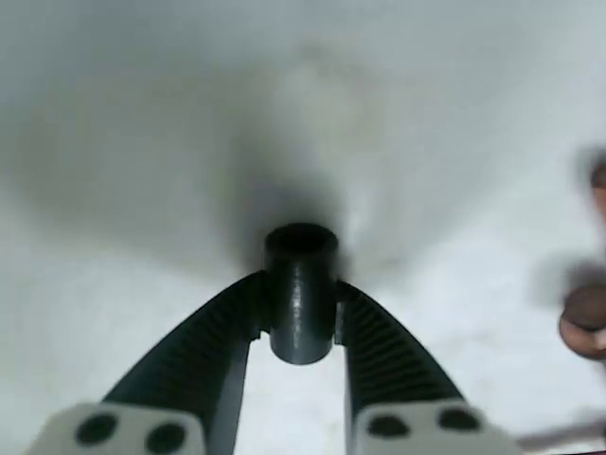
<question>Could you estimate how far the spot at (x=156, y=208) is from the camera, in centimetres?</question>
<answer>12.0 cm</answer>
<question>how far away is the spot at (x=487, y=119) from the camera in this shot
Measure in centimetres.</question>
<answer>10.4 cm</answer>
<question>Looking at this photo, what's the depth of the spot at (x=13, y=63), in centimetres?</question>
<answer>10.1 cm</answer>
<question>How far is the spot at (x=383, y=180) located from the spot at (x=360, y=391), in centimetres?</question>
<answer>5.3 cm</answer>
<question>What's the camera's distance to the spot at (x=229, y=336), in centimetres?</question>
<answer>10.3 cm</answer>
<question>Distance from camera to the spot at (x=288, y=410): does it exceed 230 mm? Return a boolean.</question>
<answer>false</answer>
